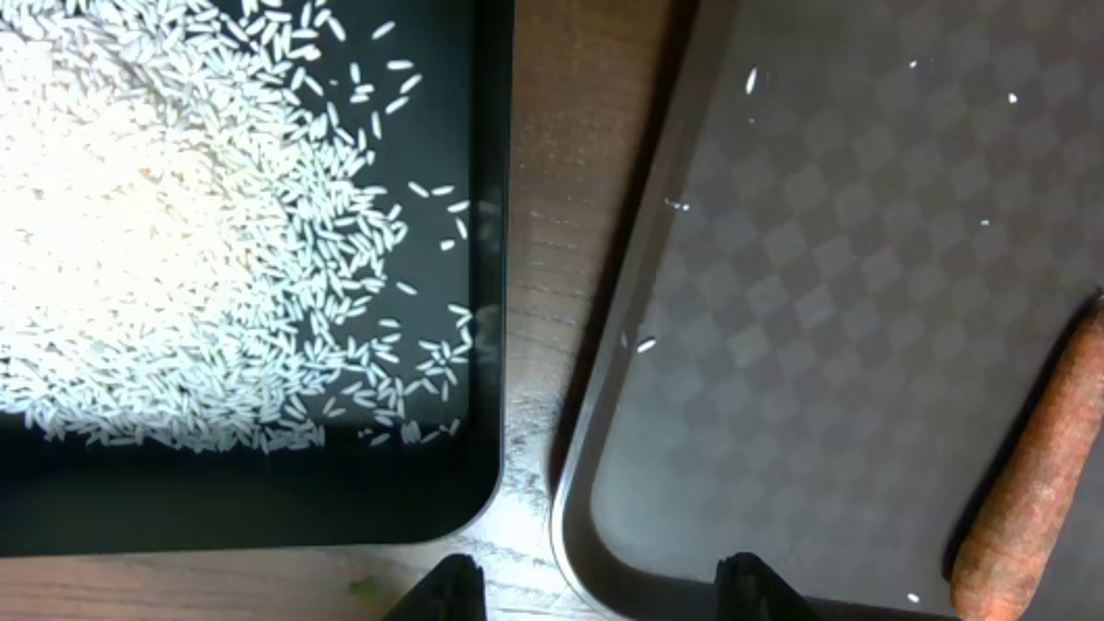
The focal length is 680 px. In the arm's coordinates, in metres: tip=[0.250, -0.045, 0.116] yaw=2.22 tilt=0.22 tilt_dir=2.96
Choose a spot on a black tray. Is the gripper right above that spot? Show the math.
Black tray: at (28, 494)
Spot straight below the gripper: (525, 332)
Error right in the image ≈ -0.145 m
Error up in the image ≈ -0.038 m
Image right, in the arm's axes = (cos(yaw), sin(yaw)) = (cos(2.22), sin(2.22)) = (-0.605, 0.797)
Image up, in the arm's axes = (-sin(yaw), cos(yaw)) = (-0.797, -0.605)
Move = error right * image right + error up * image up = -0.145 * (-0.605, 0.797) + (-0.038) * (-0.797, -0.605) = (0.118, -0.093) m
Goal = tip + move = (0.250, -0.045) + (0.118, -0.093) = (0.368, -0.138) m
Length of the move = sqrt(0.118^2 + (-0.093)^2) = 0.150 m
Lined up (within 0.02 m)? 0.150 >= 0.02, so no
